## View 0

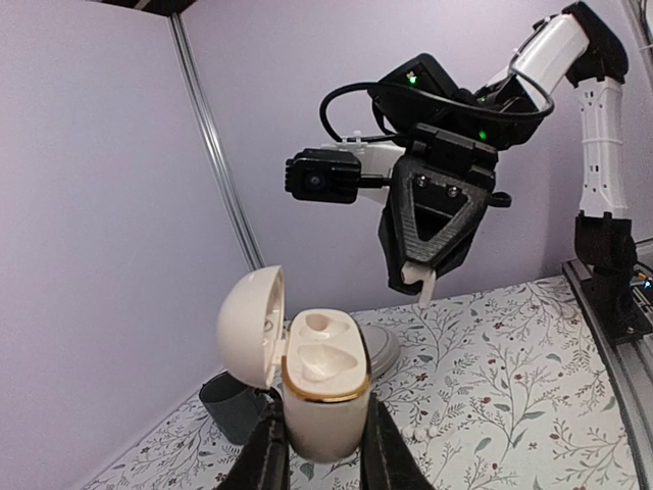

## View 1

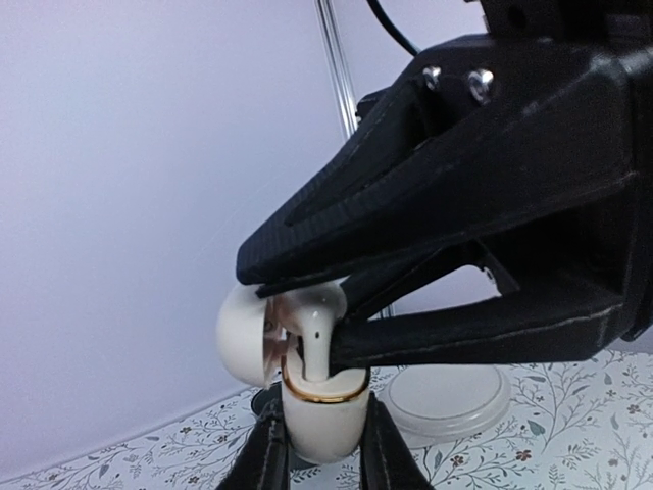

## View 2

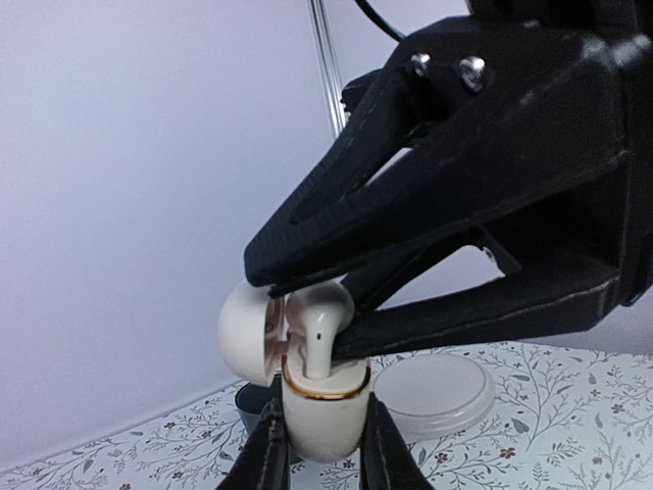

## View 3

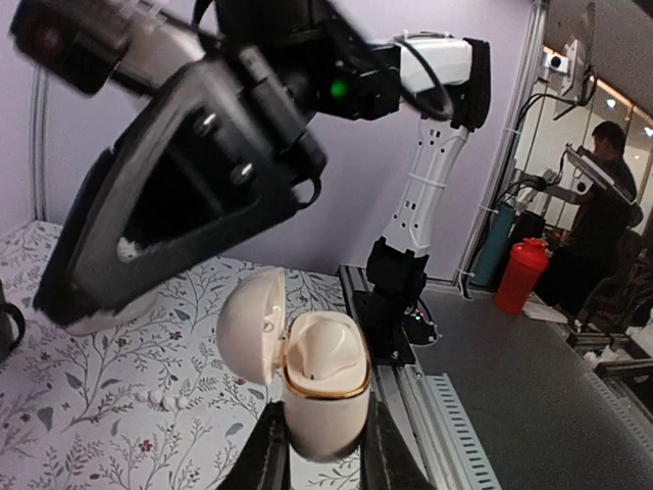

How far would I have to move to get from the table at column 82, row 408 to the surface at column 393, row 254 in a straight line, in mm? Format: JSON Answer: {"estimate_mm": 436}
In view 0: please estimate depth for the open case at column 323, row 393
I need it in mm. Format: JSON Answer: {"estimate_mm": 73}
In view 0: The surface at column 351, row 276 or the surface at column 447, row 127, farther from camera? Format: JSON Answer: {"estimate": "surface at column 351, row 276"}
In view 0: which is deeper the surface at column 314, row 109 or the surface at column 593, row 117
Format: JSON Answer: {"estimate": "surface at column 314, row 109"}
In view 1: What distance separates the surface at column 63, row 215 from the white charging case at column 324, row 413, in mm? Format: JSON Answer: {"estimate_mm": 535}
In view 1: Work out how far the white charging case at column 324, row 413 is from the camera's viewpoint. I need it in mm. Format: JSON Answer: {"estimate_mm": 73}
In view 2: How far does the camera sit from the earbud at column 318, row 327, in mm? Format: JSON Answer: {"estimate_mm": 76}
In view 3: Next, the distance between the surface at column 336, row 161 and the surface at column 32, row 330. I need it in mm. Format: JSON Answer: {"estimate_mm": 598}
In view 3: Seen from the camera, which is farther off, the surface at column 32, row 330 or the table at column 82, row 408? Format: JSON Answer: {"estimate": "surface at column 32, row 330"}
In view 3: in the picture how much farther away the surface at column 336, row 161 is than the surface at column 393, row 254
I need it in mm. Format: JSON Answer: {"estimate_mm": 195}
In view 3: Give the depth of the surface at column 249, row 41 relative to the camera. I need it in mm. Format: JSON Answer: {"estimate_mm": 169}
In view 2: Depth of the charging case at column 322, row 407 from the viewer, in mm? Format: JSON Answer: {"estimate_mm": 73}
